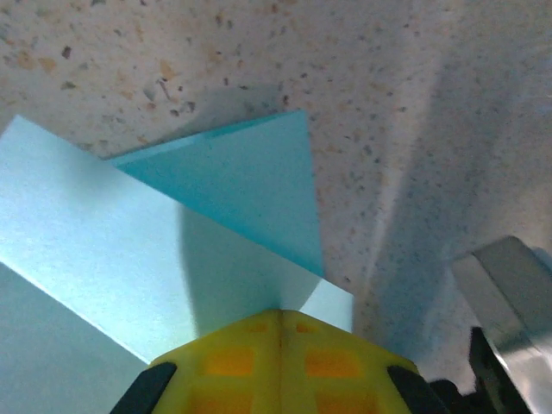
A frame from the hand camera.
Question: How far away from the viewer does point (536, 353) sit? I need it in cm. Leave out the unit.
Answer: 7.8

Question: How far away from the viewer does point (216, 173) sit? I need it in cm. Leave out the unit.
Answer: 7.5

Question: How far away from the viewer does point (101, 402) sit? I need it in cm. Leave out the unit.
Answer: 8.0

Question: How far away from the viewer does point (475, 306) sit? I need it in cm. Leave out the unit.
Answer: 9.6

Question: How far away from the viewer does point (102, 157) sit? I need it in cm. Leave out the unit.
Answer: 7.2

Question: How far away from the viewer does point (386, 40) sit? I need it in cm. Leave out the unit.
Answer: 12.7

